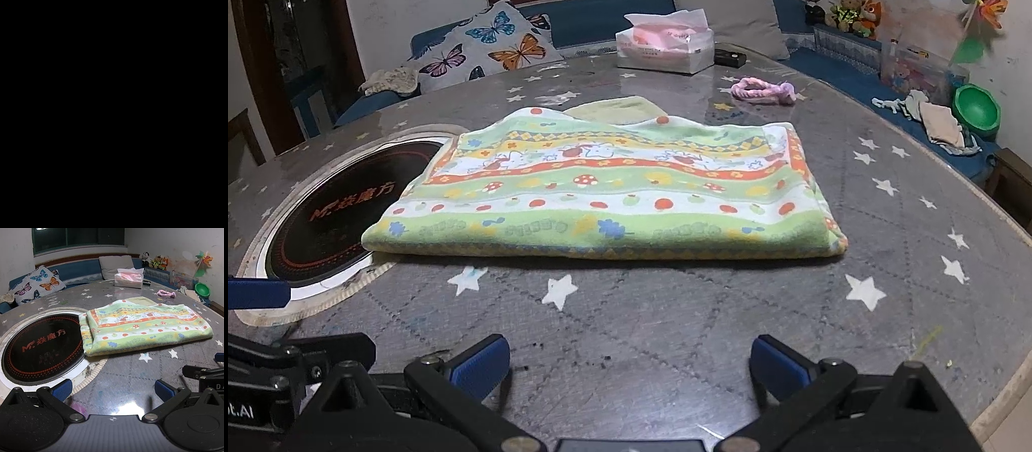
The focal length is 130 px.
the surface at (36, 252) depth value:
1.660 m
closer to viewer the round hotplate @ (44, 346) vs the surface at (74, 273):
The round hotplate @ (44, 346)
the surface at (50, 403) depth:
0.069 m
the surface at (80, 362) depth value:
0.212 m
